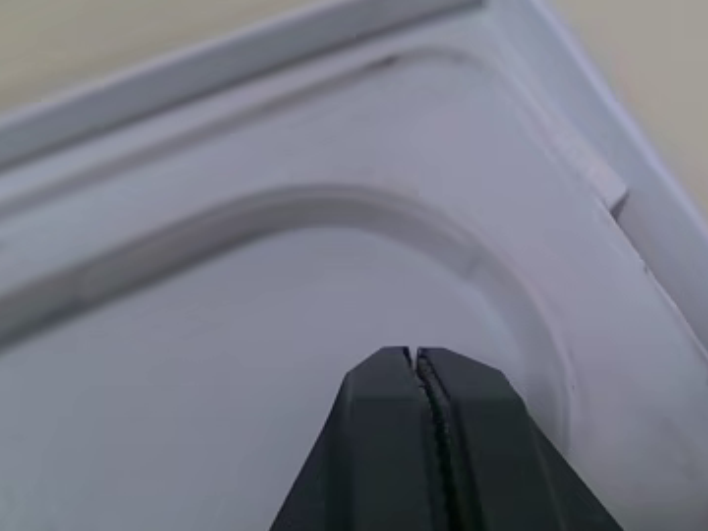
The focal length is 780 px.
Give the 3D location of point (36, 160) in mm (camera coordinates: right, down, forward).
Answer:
(-43, -14, 105)

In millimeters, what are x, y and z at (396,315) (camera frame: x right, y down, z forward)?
(6, 7, 106)

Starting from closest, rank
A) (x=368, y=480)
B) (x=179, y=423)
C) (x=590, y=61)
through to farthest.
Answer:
(x=368, y=480) → (x=179, y=423) → (x=590, y=61)

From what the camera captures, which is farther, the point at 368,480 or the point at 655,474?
the point at 655,474

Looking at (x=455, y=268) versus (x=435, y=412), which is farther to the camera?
(x=455, y=268)

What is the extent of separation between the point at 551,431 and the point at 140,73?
74mm

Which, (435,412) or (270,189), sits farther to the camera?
(270,189)

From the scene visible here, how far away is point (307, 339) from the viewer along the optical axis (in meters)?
0.102

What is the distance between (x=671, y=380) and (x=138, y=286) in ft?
0.240

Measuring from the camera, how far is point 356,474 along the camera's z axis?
6.6cm

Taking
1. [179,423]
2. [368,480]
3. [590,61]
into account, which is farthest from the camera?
[590,61]

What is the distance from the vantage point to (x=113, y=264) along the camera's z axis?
0.329ft

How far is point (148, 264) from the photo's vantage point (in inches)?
4.00

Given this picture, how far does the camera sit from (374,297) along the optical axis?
0.349 feet

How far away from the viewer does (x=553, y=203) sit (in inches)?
4.60

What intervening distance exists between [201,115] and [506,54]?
2.12 inches

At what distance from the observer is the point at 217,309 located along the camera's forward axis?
101mm

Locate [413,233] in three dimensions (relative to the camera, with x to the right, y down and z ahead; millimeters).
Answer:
(8, -4, 110)

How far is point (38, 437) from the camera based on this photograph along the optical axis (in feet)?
0.295

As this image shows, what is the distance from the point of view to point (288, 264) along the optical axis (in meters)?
0.106

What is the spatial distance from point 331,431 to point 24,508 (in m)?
0.039

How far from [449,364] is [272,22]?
60 mm
